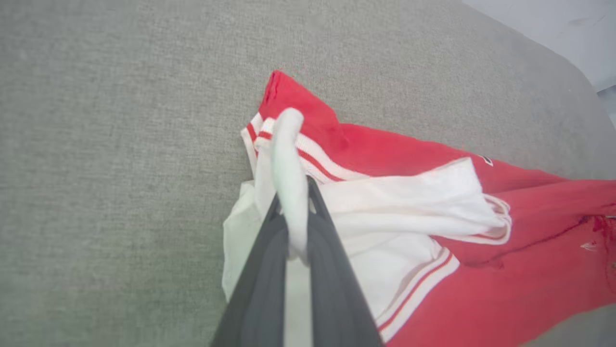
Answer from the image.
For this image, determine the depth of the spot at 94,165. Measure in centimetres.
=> 12.3 cm
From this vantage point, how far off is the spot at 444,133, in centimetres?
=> 21.6 cm
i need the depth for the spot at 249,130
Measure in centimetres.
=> 15.5 cm
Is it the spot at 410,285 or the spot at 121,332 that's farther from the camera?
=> the spot at 410,285
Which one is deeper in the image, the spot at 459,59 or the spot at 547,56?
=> the spot at 547,56
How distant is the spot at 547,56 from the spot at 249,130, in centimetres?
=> 51.1 cm
